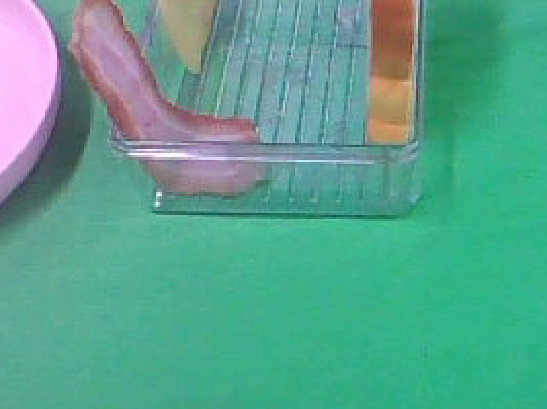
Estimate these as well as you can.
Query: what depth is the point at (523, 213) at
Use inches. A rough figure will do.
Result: 18 in
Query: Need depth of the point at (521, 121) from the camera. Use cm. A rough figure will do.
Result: 50 cm
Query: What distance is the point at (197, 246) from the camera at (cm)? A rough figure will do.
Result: 47 cm
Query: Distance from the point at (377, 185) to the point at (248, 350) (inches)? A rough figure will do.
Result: 4 in
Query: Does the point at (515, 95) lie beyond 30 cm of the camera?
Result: yes
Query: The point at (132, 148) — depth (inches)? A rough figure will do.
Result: 18 in
